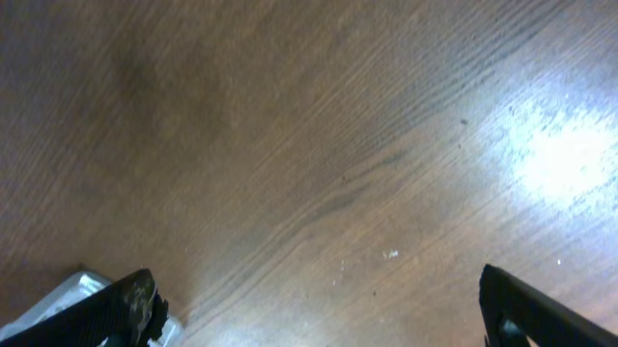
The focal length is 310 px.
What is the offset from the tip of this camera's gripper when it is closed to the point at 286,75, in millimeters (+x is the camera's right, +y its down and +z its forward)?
(-13, -100, 117)

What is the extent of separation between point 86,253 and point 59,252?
2.5 cm

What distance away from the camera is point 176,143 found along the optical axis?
0.233 meters

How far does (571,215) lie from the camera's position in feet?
0.777

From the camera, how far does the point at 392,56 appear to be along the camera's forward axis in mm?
204

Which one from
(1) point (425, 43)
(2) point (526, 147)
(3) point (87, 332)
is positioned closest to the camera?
(3) point (87, 332)

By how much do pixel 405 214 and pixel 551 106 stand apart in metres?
0.123

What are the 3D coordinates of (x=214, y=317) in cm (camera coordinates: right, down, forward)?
(-8.6, 13.7, 29.3)

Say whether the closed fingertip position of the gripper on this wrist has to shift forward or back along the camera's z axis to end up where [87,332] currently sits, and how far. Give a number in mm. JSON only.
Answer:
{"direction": "back", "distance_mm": 30}

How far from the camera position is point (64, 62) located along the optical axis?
21.7 cm

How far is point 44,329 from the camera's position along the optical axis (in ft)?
0.198

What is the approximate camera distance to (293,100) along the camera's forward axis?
218 millimetres

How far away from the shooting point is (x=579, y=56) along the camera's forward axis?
0.198 meters

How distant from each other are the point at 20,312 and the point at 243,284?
22.9 centimetres

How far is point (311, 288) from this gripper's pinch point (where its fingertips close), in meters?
0.193

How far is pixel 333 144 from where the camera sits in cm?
22.7

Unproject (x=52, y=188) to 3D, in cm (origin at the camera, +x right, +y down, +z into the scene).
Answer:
(-20.7, 1.3, 25.3)

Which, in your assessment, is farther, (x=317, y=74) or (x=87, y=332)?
(x=317, y=74)

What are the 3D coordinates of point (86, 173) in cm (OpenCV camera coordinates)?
(-17.4, 0.1, 24.6)

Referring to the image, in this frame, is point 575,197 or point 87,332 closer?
point 87,332

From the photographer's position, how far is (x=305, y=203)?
0.806 feet

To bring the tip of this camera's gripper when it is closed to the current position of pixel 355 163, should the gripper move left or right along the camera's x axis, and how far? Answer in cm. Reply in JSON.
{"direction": "right", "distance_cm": 3.7}

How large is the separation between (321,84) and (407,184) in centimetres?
9.8

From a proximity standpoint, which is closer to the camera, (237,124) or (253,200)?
(237,124)

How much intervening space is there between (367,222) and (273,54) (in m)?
0.143

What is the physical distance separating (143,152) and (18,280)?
19.2cm

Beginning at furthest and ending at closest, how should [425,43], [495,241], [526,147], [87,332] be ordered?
[495,241]
[526,147]
[425,43]
[87,332]
